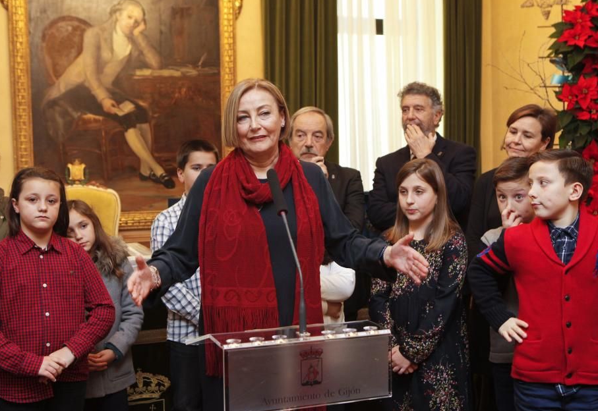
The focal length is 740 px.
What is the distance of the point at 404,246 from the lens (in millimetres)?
2063

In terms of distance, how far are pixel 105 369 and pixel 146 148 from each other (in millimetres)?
4514

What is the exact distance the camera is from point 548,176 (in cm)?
272

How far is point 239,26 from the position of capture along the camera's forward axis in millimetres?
7787

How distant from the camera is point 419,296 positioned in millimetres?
3160

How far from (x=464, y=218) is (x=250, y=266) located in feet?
6.54

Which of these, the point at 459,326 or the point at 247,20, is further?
the point at 247,20

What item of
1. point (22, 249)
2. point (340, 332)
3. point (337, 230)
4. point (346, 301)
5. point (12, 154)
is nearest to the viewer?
point (340, 332)

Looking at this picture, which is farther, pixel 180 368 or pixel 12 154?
pixel 12 154

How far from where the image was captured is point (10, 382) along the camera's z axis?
113 inches

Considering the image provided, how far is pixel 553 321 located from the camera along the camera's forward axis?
8.78 feet

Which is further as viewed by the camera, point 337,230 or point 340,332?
point 337,230

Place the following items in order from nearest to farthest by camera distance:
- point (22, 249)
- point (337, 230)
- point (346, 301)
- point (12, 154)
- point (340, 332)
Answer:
point (340, 332) < point (337, 230) < point (22, 249) < point (346, 301) < point (12, 154)

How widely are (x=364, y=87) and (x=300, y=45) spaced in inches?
34.1

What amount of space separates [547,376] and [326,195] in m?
1.04

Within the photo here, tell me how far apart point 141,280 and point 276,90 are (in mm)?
777

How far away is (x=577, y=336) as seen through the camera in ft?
8.73

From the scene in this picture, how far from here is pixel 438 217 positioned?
10.7ft

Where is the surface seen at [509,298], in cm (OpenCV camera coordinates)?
(88, 39, 307)

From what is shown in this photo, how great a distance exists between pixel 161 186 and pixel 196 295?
14.7 ft

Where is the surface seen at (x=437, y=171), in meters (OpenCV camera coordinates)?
(0.62, -0.15, 3.31)

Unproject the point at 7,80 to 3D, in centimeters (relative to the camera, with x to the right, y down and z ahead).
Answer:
(-277, -120, 711)

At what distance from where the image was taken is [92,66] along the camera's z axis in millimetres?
7286
